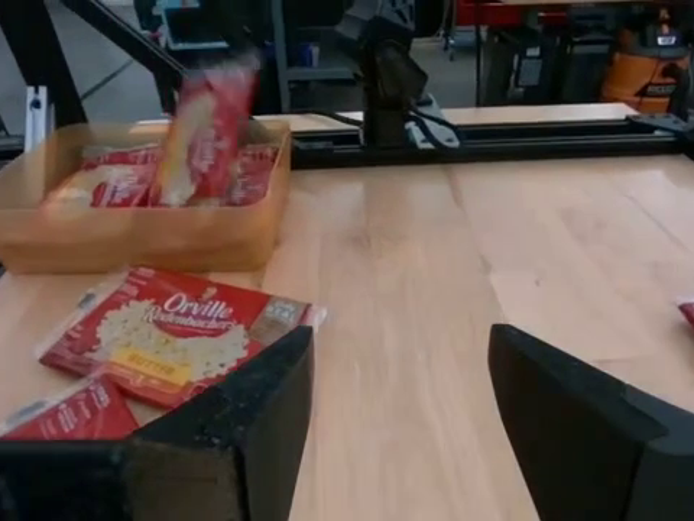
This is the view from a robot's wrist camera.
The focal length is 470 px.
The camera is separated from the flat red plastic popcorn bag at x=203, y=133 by 41.1 cm.
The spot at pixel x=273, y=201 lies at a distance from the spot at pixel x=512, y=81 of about 255.3 cm.
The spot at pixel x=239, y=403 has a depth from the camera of 6.8 cm.
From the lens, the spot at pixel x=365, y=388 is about 29.8 cm away.
